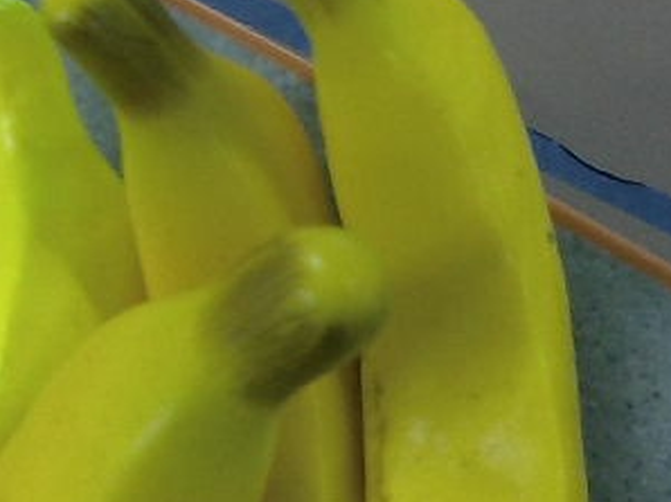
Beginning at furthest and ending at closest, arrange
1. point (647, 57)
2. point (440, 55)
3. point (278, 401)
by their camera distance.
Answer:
point (647, 57) → point (440, 55) → point (278, 401)

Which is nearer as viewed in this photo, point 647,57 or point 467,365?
point 467,365

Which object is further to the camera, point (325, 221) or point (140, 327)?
point (325, 221)

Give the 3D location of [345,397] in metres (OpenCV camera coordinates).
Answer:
(0.001, 0.020, 0.147)

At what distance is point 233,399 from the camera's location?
0.120m

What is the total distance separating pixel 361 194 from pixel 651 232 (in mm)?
147

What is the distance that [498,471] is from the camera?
0.477ft

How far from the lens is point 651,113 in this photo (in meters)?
0.285

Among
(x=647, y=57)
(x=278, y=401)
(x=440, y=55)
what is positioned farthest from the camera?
(x=647, y=57)

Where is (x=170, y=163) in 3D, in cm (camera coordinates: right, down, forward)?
(-2.4, -1.3, 15.0)

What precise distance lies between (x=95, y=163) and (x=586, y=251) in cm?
9.7

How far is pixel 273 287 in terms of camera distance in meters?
0.119

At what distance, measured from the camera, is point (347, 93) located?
0.147 metres

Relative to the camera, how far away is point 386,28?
145 mm

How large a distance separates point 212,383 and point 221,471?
0.010m

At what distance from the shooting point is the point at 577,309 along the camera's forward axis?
0.206 metres

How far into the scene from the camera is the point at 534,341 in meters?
0.148

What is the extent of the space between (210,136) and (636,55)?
0.177 meters

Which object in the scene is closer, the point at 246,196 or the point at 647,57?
the point at 246,196

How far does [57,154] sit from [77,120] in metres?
0.011

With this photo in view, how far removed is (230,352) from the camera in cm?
12.0

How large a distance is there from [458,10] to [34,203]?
0.240ft

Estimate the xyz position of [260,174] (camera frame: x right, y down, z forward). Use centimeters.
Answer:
(-1.1, -1.1, 15.3)
